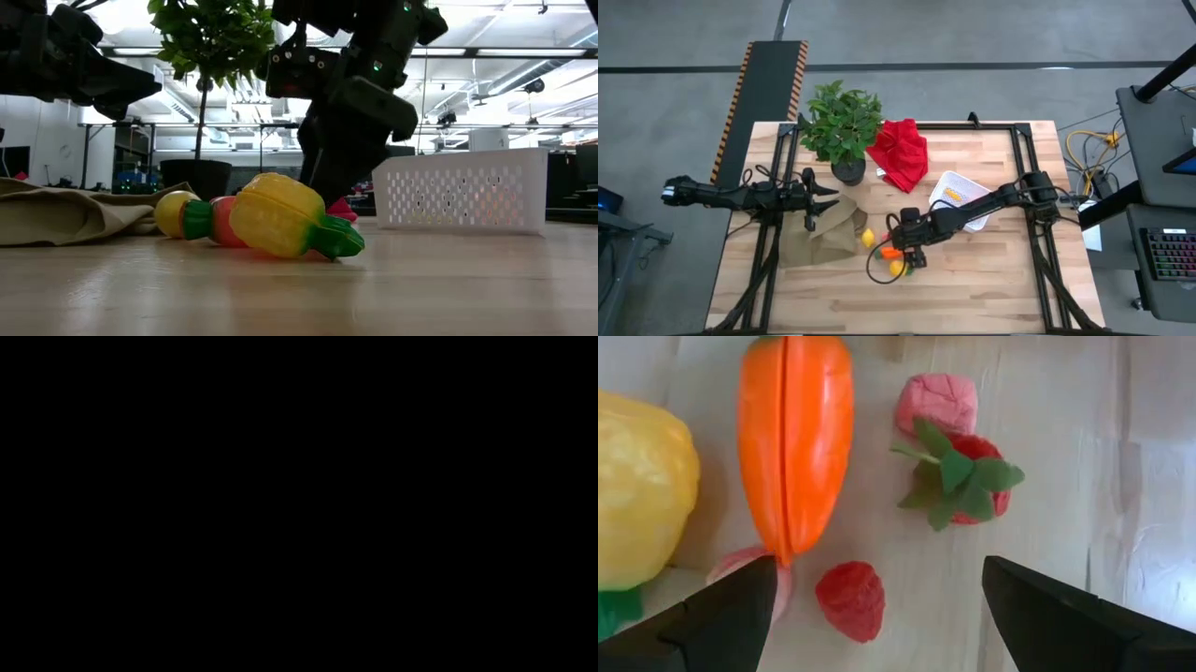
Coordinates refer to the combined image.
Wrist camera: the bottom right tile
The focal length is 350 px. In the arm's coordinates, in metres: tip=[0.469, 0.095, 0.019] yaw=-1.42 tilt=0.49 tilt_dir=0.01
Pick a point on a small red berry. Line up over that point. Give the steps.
Small red berry: at (850, 601)
Where the gripper would land: (880, 569)
Gap right in the image ~ -0.013 m
Gap up in the image ~ -0.009 m
Image right, in the arm's axes = (cos(yaw), sin(yaw)) = (cos(-1.42), sin(-1.42)) = (0.150, -0.989)
Image up, in the arm's axes = (-sin(yaw), cos(yaw)) = (0.989, 0.150)
Move = gap right * image right + gap up * image up = -0.013 * (0.150, -0.989) + (-0.009) * (0.989, 0.150) = (-0.011, 0.012) m
Target = tip + move = (0.469, 0.095) + (-0.011, 0.012) = (0.458, 0.107) m
Distance to move = sqrt((-0.011)**2 + 0.012**2) = 0.016 m
Already lined up (within 0.02 m)? 0.016 < 0.02, so yes
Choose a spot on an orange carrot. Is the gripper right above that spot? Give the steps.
Orange carrot: at (792, 439)
Where the gripper would land: (880, 569)
Gap right in the image ~ -0.030 m
Gap up in the image ~ 0.036 m
Image right, in the arm's axes = (cos(yaw), sin(yaw)) = (cos(-1.42), sin(-1.42)) = (0.150, -0.989)
Image up, in the arm's axes = (-sin(yaw), cos(yaw)) = (0.989, 0.150)
Move = gap right * image right + gap up * image up = -0.030 * (0.150, -0.989) + 0.036 * (0.989, 0.150) = (0.031, 0.035) m
Target = tip + move = (0.469, 0.095) + (0.031, 0.035) = (0.500, 0.130) m
Distance to move = sqrt(0.031**2 + 0.035**2) = 0.047 m
Lined up (within 0.02 m)? 0.047 >= 0.02, so no
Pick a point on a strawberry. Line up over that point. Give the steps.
Strawberry: at (960, 481)
Where the gripper would land: (880, 569)
Gap right in the image ~ 0.021 m
Gap up in the image ~ 0.028 m
Image right, in the arm's axes = (cos(yaw), sin(yaw)) = (cos(-1.42), sin(-1.42)) = (0.150, -0.989)
Image up, in the arm's axes = (-sin(yaw), cos(yaw)) = (0.989, 0.150)
Move = gap right * image right + gap up * image up = 0.021 * (0.150, -0.989) + 0.028 * (0.989, 0.150) = (0.031, -0.017) m
Target = tip + move = (0.469, 0.095) + (0.031, -0.017) = (0.500, 0.078) m
Distance to move = sqrt(0.031**2 + (-0.017)**2) = 0.035 m
Already lined up (within 0.02 m)? 0.035 >= 0.02, so no
